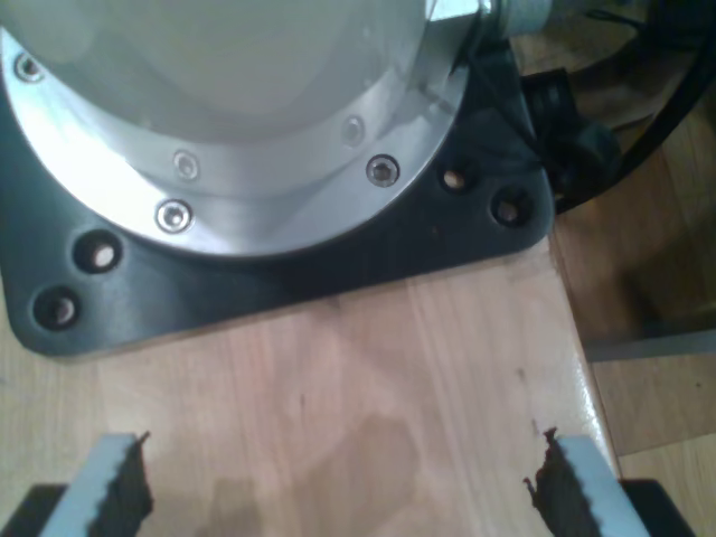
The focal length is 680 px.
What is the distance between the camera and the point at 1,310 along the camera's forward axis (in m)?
0.181

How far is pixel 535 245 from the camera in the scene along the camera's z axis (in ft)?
0.638

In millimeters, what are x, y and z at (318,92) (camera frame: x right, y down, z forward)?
(-8, -36, 137)

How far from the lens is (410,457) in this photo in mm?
184

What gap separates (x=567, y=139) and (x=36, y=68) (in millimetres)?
142

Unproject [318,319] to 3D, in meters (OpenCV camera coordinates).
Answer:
(-0.011, 0.013, 0.187)

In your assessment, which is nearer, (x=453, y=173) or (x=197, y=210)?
(x=197, y=210)

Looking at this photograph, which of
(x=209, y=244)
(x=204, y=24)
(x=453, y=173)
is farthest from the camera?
(x=453, y=173)

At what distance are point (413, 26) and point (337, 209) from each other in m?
0.053

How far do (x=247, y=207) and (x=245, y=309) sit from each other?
0.028 m

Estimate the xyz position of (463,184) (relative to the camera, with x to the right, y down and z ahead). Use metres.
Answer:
(0.030, -0.025, 0.194)

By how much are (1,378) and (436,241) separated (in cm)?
12.0

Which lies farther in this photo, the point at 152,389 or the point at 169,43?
the point at 152,389

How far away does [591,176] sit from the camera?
0.196m

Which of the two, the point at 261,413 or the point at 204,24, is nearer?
the point at 204,24

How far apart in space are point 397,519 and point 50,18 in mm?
141

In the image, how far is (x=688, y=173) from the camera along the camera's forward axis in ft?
3.419

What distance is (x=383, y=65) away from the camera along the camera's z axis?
144 mm

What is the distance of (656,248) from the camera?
1.023 metres

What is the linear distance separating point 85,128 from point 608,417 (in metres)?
0.948

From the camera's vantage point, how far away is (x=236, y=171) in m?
0.165

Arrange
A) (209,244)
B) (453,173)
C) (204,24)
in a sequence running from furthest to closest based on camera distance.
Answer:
(453,173), (209,244), (204,24)

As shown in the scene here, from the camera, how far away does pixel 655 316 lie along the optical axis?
39.74 inches
